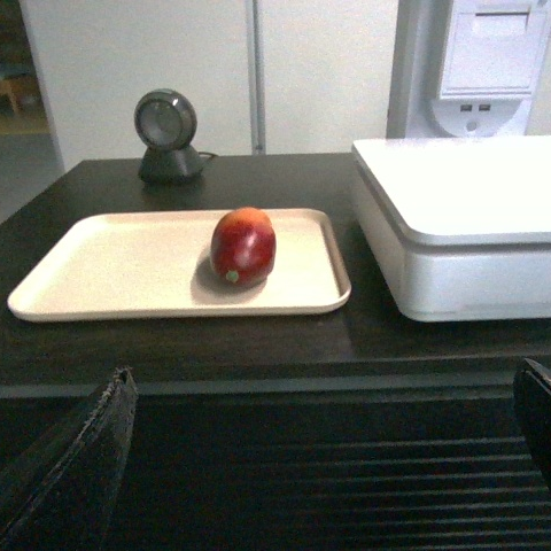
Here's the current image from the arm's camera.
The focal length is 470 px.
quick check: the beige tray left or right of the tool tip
left
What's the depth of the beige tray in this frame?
around 47.4 centimetres
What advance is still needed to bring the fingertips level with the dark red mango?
around 29.4 centimetres
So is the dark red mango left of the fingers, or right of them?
left
